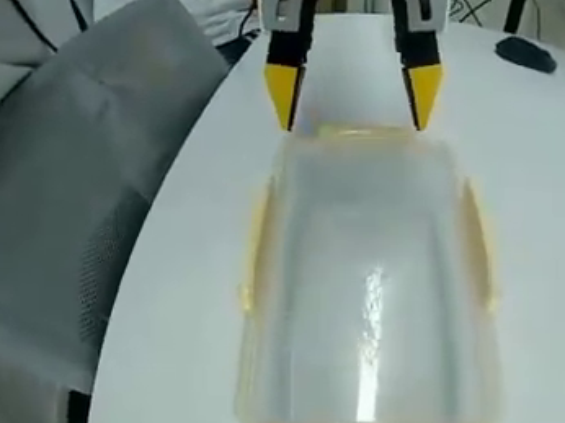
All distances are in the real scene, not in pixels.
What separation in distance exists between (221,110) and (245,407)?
32.0cm

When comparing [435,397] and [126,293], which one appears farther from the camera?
[126,293]

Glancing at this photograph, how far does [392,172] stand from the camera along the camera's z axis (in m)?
0.29

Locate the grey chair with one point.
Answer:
(51, 196)

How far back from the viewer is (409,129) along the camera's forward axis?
320 millimetres

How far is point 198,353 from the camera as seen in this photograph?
214 millimetres

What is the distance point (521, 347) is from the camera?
172 millimetres

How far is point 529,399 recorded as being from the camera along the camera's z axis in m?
0.15

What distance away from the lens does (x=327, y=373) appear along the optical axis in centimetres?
19.1

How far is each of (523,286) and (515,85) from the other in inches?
12.52

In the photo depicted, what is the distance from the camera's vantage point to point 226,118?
0.38m

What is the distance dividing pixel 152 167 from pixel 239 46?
0.59 m

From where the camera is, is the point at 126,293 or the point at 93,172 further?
the point at 93,172

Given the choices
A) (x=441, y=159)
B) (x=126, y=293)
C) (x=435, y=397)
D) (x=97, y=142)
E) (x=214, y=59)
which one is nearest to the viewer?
(x=435, y=397)

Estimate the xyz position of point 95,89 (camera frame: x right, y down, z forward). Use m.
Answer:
(-0.206, -0.140, 0.318)

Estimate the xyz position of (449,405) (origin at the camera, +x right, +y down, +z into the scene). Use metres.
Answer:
(0.096, 0.114, 0.161)

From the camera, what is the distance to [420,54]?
0.19 m

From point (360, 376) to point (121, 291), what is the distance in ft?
0.65
